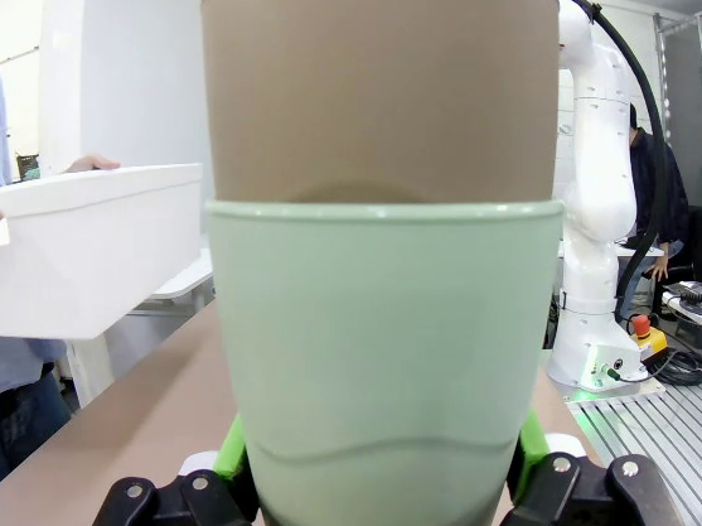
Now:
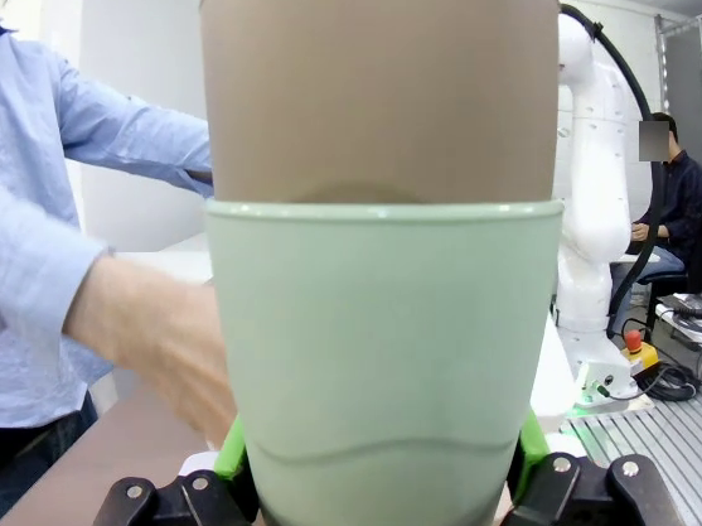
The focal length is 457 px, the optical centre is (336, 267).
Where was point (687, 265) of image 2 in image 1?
[692, 256]
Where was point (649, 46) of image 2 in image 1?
[648, 45]
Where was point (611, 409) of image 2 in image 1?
[622, 393]
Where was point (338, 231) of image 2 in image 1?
moved
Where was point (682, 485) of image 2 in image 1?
[699, 465]
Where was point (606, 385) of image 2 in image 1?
[616, 368]
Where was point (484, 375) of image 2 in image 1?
on the gripper
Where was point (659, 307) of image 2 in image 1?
[666, 294]
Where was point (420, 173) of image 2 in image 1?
moved
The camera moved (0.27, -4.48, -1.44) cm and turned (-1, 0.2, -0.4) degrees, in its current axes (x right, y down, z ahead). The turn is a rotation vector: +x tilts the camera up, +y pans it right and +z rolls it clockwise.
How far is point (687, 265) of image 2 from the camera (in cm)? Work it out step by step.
Same point in image 1: (692, 256)
Lens distortion: too large to triangulate
Depth by eye ≈ 220.1 cm
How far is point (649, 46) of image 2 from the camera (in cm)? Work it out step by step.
Same point in image 1: (648, 45)
Lens distortion: too large to triangulate
Depth by eye ≈ 318.8 cm
